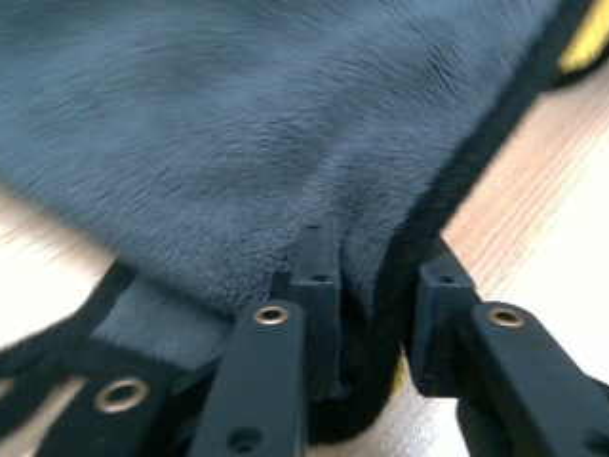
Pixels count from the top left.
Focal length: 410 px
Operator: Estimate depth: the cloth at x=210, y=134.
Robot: 0.111 meters.
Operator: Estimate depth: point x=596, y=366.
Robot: 0.115 meters.
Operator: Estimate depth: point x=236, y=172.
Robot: 0.105 meters.
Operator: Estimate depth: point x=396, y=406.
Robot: 0.111 meters.
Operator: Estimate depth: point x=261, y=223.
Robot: 0.100 meters.
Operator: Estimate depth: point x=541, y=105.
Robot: 0.175 meters.
